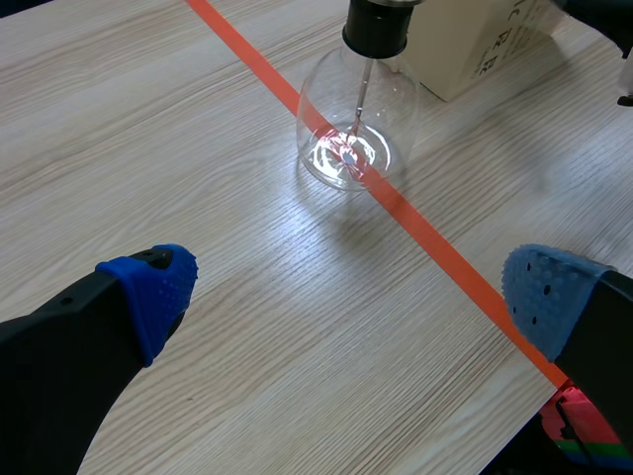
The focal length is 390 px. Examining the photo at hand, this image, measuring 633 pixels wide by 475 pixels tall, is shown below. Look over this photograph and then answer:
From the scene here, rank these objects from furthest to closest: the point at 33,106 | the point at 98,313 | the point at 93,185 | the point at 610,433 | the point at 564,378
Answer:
the point at 33,106 → the point at 93,185 → the point at 564,378 → the point at 610,433 → the point at 98,313

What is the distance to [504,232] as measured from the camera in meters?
0.315

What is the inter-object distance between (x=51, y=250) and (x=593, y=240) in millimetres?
428

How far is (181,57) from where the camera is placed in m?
0.384

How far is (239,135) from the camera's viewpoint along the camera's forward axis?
34.6cm

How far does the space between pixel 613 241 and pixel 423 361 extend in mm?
194

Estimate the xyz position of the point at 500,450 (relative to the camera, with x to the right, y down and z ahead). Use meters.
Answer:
(0.117, 0.132, 0.248)

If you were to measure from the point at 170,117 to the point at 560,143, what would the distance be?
35.9cm

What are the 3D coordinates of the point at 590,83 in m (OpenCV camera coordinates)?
(0.277, -0.166, 0.392)

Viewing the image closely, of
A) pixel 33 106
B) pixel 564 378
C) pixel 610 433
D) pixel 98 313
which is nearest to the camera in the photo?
pixel 98 313

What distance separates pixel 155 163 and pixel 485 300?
288mm

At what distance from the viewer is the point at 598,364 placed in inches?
3.17

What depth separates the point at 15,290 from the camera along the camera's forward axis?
0.916 ft

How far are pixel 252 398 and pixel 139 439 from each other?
2.89 inches

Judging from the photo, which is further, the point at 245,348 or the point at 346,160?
the point at 346,160

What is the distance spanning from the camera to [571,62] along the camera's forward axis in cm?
40.4

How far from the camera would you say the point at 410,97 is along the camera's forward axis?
10.63 inches

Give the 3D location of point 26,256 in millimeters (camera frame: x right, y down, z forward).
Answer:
(-221, 8, 290)

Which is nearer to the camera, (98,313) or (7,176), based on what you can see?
(98,313)

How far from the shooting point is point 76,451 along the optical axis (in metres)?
0.074

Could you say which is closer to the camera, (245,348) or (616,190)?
(245,348)

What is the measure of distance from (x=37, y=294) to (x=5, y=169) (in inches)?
4.83

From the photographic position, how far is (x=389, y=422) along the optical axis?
252mm
